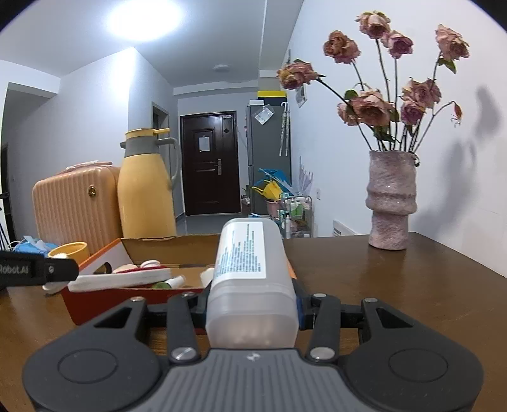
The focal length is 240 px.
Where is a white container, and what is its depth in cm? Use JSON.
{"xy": [252, 308], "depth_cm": 8.9}
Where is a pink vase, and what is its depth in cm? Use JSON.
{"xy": [391, 186], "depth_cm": 46.8}
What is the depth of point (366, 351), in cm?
5.3
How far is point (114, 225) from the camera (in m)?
0.508
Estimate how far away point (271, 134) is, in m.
2.915
